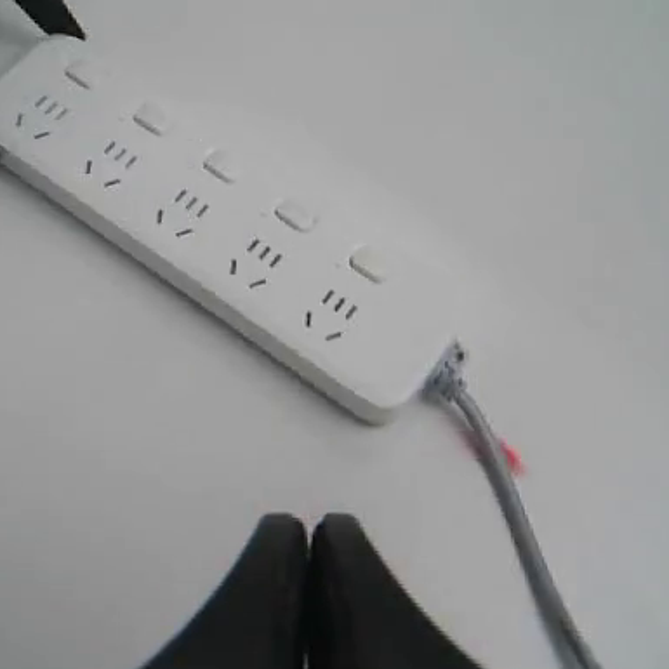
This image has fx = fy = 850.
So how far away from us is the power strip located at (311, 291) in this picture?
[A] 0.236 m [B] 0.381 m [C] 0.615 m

B

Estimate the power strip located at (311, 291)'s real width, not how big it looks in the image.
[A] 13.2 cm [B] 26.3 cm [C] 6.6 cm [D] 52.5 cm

C

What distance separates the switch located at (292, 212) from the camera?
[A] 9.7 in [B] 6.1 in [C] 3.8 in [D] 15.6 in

D

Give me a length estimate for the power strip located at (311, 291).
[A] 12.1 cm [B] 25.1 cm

B

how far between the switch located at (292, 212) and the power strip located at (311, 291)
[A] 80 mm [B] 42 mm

B

